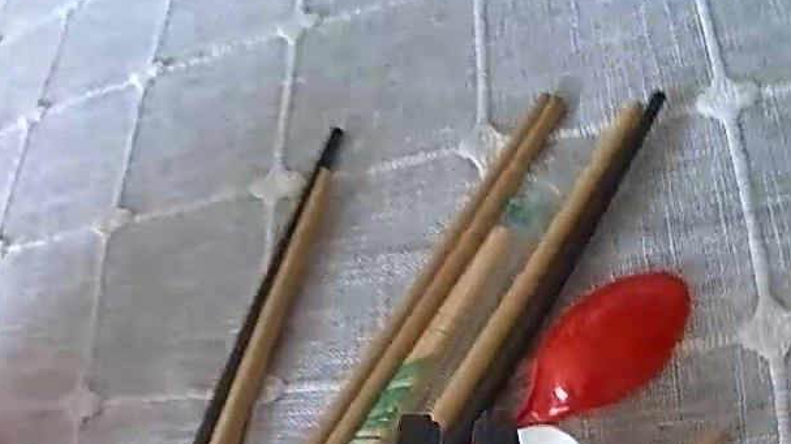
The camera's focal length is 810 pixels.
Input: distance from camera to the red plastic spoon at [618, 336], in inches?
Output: About 7.6 in.
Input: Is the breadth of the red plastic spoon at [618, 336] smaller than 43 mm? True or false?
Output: true
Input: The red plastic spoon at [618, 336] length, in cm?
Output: Approximately 4.9 cm.
